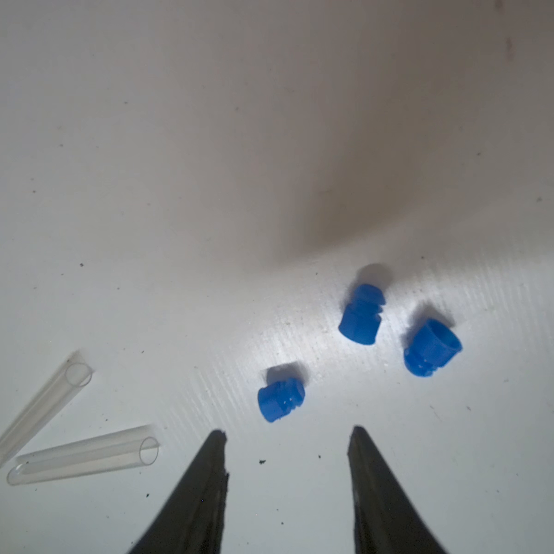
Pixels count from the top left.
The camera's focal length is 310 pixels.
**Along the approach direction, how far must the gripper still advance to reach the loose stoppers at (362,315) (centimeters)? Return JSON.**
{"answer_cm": 4.6}

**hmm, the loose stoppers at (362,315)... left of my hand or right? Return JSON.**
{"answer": "right"}

